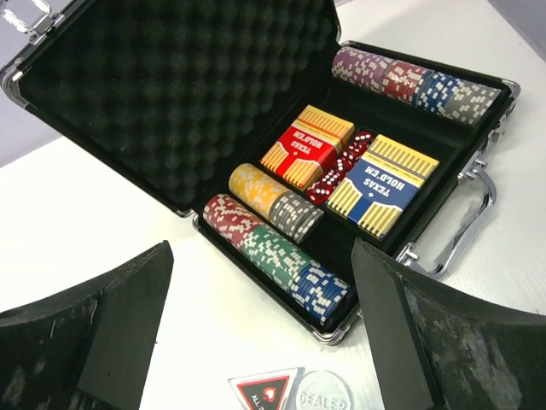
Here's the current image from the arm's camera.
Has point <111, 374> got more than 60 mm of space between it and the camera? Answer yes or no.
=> yes
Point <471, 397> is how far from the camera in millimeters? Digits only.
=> 66
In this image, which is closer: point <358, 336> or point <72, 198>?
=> point <358, 336>
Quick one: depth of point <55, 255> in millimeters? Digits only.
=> 488
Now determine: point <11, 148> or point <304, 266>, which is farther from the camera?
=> point <11, 148>
